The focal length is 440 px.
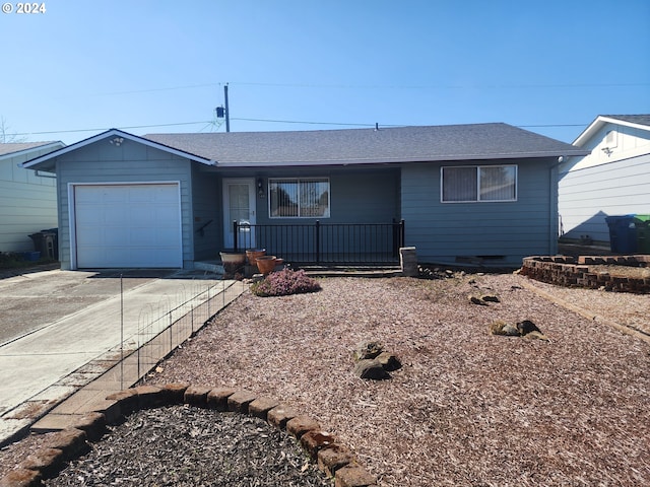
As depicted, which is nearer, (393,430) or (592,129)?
(393,430)

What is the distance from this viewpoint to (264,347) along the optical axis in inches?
170

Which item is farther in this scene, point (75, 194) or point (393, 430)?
point (75, 194)

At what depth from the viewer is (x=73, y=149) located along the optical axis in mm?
10195

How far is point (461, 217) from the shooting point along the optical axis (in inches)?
414

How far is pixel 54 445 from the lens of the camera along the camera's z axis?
238cm

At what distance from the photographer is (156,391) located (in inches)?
121

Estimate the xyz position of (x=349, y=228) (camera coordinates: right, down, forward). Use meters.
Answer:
(0.65, -0.38, 11.49)

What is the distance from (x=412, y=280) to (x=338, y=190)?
13.3ft

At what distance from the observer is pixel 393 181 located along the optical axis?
37.9 feet

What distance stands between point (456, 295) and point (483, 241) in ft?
13.8

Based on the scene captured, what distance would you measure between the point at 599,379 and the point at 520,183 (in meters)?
7.88

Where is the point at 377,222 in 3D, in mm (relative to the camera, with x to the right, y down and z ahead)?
(1385, -551, 11648)

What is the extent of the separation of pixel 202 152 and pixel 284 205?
2.54m

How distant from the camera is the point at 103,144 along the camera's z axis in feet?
33.9

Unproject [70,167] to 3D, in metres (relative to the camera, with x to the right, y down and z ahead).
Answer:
(-6.03, -1.79, 10.44)

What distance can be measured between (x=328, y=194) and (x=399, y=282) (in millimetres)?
4195

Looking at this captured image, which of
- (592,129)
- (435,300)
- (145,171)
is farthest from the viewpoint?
(592,129)

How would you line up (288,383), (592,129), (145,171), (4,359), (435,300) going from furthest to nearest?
(592,129) → (145,171) → (435,300) → (4,359) → (288,383)

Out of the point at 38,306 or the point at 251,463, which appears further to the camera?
the point at 38,306

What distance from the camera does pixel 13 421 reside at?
282 centimetres

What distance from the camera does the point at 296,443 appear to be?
2531 millimetres

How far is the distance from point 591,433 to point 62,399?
3486 mm
